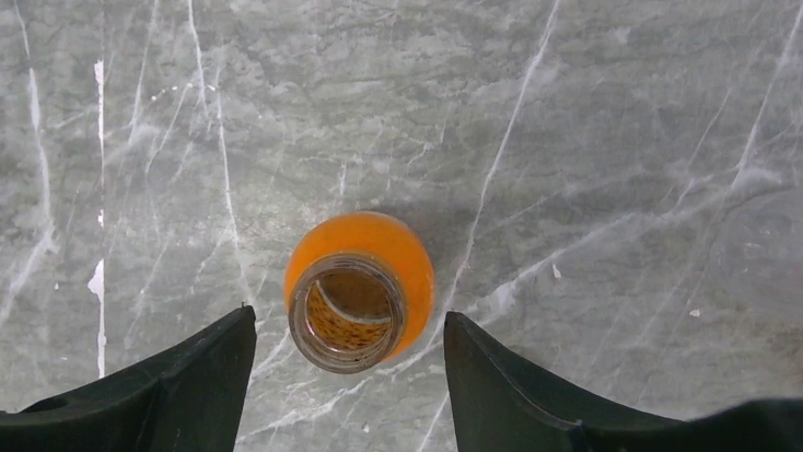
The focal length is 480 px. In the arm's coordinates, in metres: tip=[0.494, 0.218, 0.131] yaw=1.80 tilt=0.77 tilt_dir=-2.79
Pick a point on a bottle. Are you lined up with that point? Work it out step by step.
Bottle: pixel (767, 243)
Going straight down, the gripper lands at: (380, 272)
Error right in the picture ≈ 0.201 m
Error up in the picture ≈ 0.017 m
Picture right, in the arm's axes = (cos(yaw), sin(yaw)) = (cos(1.80), sin(1.80)) = (-0.227, 0.974)
Picture up, in the arm's axes = (-sin(yaw), cos(yaw)) = (-0.974, -0.227)
Move = error right × picture right + error up × picture up = 0.201 × (-0.227, 0.974) + 0.017 × (-0.974, -0.227) = (-0.062, 0.192) m
New position = tip + move = (0.494, 0.218) + (-0.062, 0.192) = (0.432, 0.410) m
Length of the move = √((-0.062)² + 0.192²) = 0.202 m
Lined up (within 0.02 m)? 0.202 ≥ 0.02, so no
